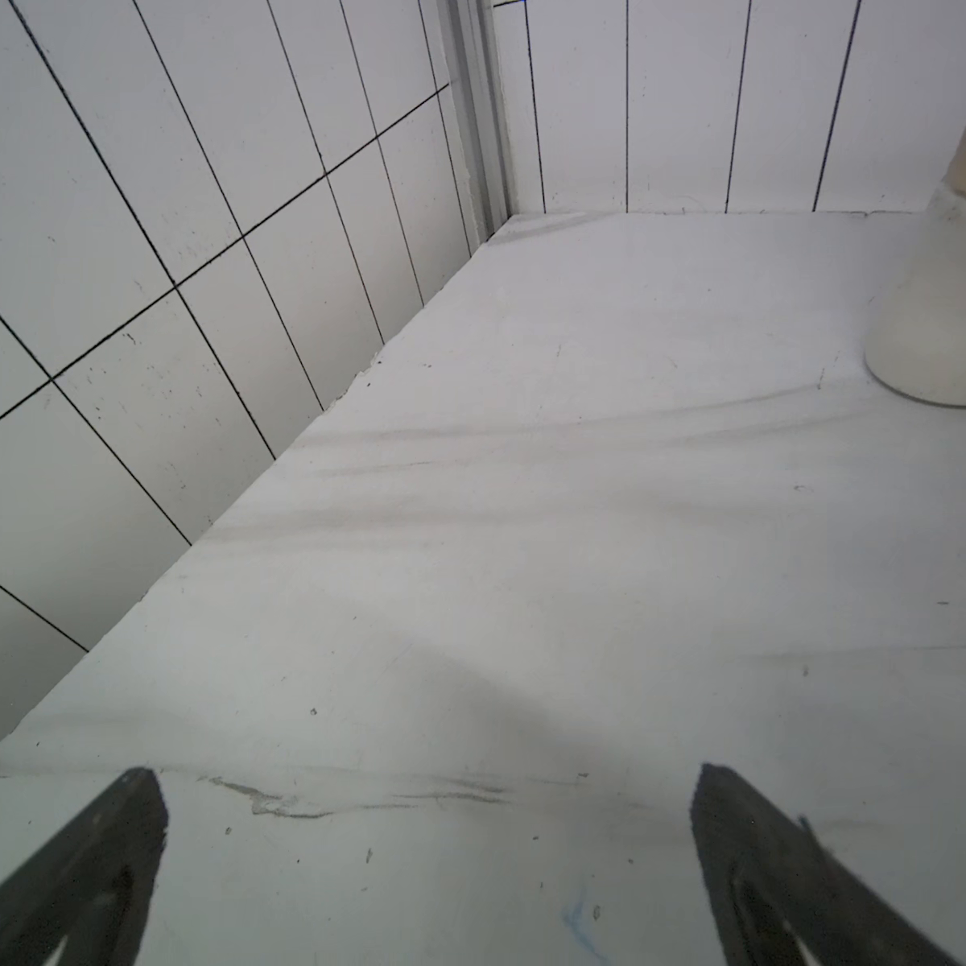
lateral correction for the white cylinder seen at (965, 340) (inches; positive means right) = 8.1
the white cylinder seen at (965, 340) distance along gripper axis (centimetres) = 14.1
